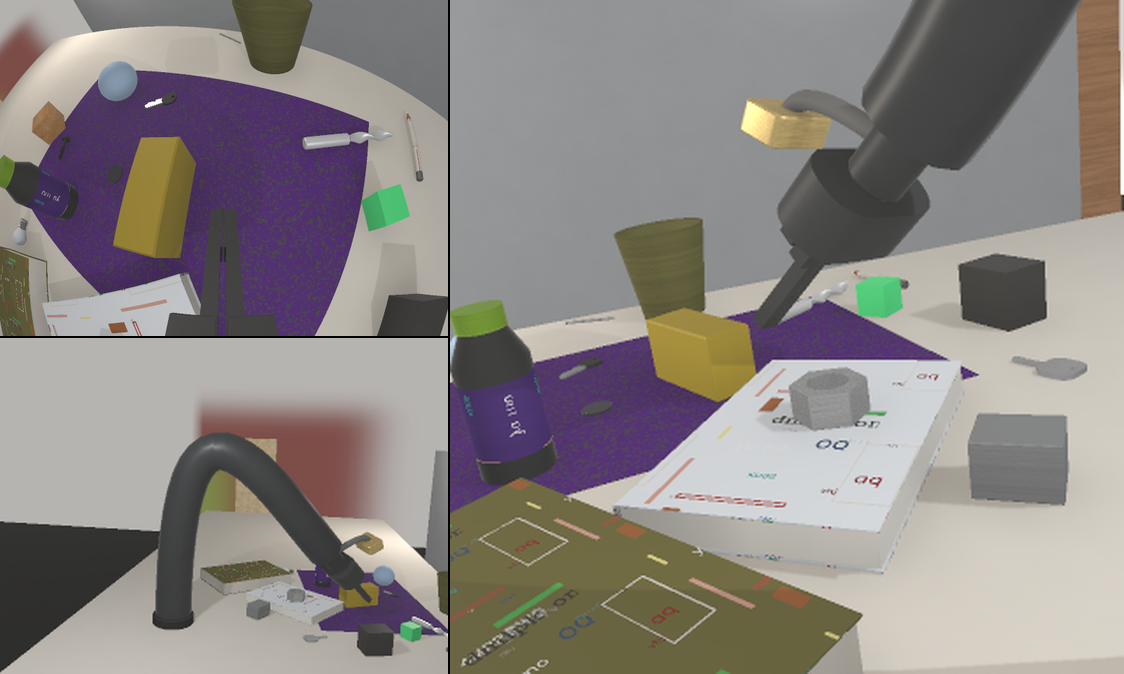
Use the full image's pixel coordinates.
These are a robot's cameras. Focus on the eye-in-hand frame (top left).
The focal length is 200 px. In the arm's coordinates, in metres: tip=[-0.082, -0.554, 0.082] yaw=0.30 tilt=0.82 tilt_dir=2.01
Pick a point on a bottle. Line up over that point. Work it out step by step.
Bottle: pixel (38, 189)
Going straight down, the gripper lands at: (229, 222)
Gap right in the image ≈ -0.181 m
Gap up in the image ≈ 0.009 m
Image right, in the arm's axes = (cos(yaw), sin(yaw)) = (cos(0.30), sin(0.30)) = (0.955, 0.296)
Image up, in the arm's axes = (-sin(yaw), cos(yaw)) = (-0.296, 0.955)
Move = gap right · image right + gap up · image up = -0.181 · (0.955, 0.296) + 0.009 · (-0.296, 0.955) = (-0.176, -0.045) m
New position = tip + move = (-0.082, -0.554) + (-0.176, -0.045) = (-0.258, -0.599) m
Length of the move = √((-0.176)² + (-0.045)²) = 0.182 m
Lined up before the move (within 0.02 m)? 0.182 ≥ 0.02, so no
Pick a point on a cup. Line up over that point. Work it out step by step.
Cup: pixel (272, 31)
Going straight down, the gripper lands at: (229, 222)
Gap right in the image ≈ 0.052 m
Gap up in the image ≈ 0.166 m
Image right, in the arm's axes = (cos(yaw), sin(yaw)) = (cos(0.30), sin(0.30)) = (0.955, 0.296)
Image up, in the arm's axes = (-sin(yaw), cos(yaw)) = (-0.296, 0.955)
Move = gap right · image right + gap up · image up = 0.052 · (0.955, 0.296) + 0.166 · (-0.296, 0.955) = (0.001, 0.174) m
New position = tip + move = (-0.082, -0.554) + (0.001, 0.174) = (-0.081, -0.380) m
Length of the move = √(0.001² + 0.174²) = 0.174 m
Lined up before the move (within 0.02 m)? 0.174 ≥ 0.02, so no
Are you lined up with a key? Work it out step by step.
Key: pixel (164, 100)
Going straight down, the gripper lands at: (229, 222)
Gap right in the image ≈ -0.081 m
Gap up in the image ≈ 0.144 m
Image right, in the arm's axes = (cos(yaw), sin(yaw)) = (cos(0.30), sin(0.30)) = (0.955, 0.296)
Image up, in the arm's axes = (-sin(yaw), cos(yaw)) = (-0.296, 0.955)
Move = gap right · image right + gap up · image up = -0.081 · (0.955, 0.296) + 0.144 · (-0.296, 0.955) = (-0.120, 0.114) m
New position = tip + move = (-0.082, -0.554) + (-0.120, 0.114) = (-0.202, -0.440) m
Length of the move = √((-0.120)² + 0.114²) = 0.166 m
Lined up (within 0.02 m)? 0.166 ≥ 0.02, so no
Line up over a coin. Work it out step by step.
Coin: pixel (115, 173)
Going straight down, the gripper lands at: (229, 222)
Gap right in the image ≈ -0.125 m
Gap up in the image ≈ 0.048 m
Image right, in the arm's axes = (cos(yaw), sin(yaw)) = (cos(0.30), sin(0.30)) = (0.955, 0.296)
Image up, in the arm's axes = (-sin(yaw), cos(yaw)) = (-0.296, 0.955)
Move = gap right · image right + gap up · image up = -0.125 · (0.955, 0.296) + 0.048 · (-0.296, 0.955) = (-0.134, 0.009) m
New position = tip + move = (-0.082, -0.554) + (-0.134, 0.009) = (-0.216, -0.545) m
Length of the move = √((-0.134)² + 0.009²) = 0.134 m
Lined up before the move (within 0.02 m)? 0.134 ≥ 0.02, so no
